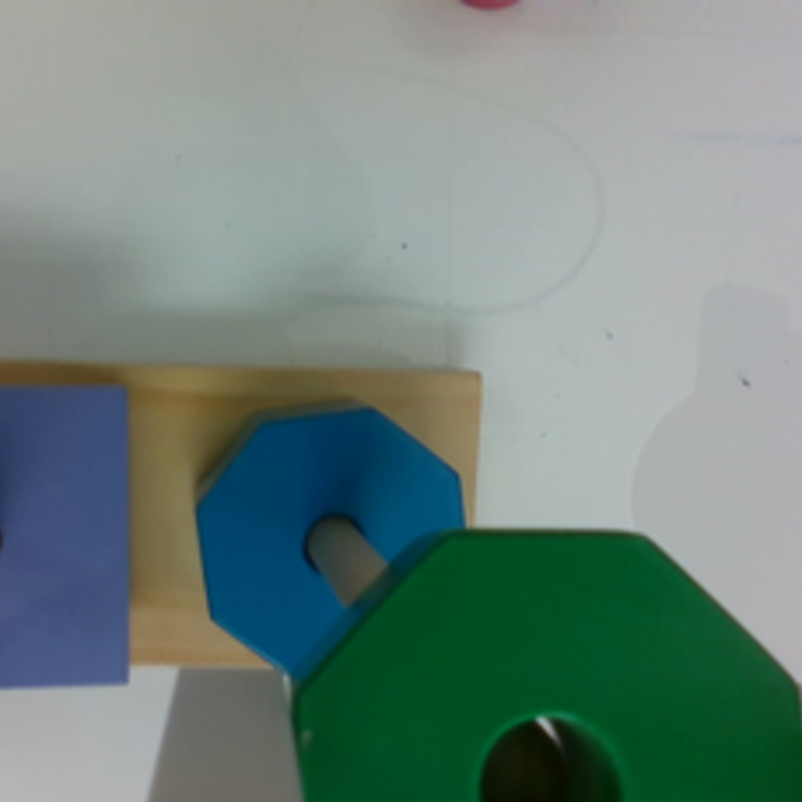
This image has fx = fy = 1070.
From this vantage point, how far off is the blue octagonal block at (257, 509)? Around 275 millimeters.
